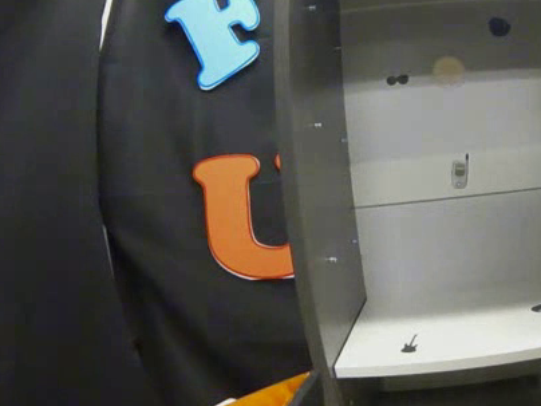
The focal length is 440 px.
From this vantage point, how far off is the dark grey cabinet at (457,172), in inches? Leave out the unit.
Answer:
22.8
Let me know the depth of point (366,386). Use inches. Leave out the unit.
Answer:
19.8
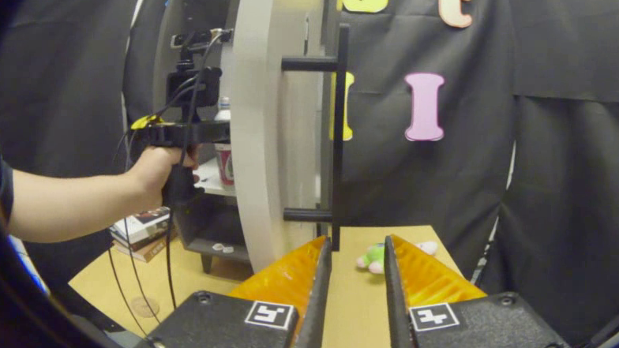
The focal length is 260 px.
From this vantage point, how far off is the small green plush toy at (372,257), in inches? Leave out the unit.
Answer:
29.6
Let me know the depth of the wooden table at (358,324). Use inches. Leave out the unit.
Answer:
21.0
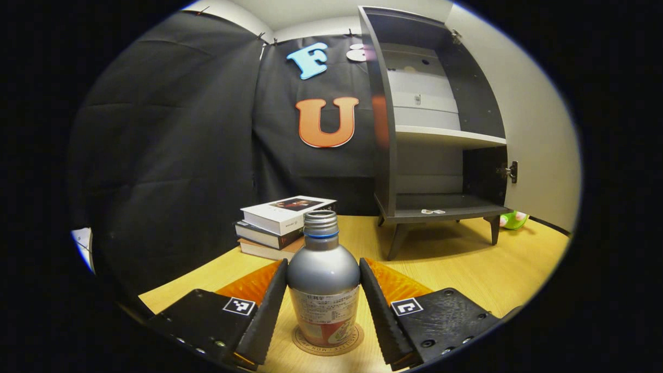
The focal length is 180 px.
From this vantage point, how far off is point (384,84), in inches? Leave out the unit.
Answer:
11.2
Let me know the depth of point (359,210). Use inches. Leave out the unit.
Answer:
30.0
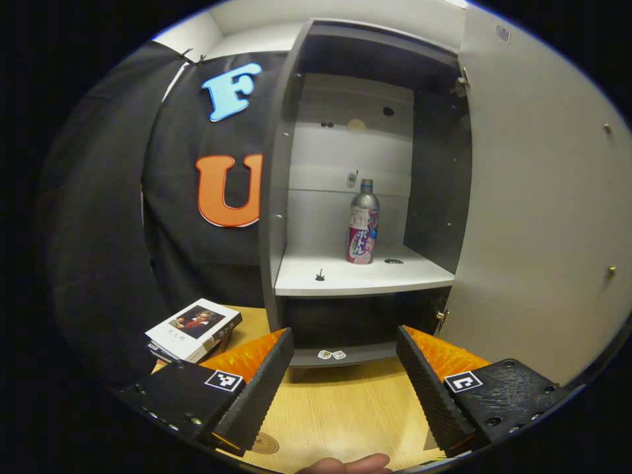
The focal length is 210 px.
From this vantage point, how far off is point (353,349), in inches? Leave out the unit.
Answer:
15.3
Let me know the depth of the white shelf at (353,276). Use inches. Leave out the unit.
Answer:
14.2
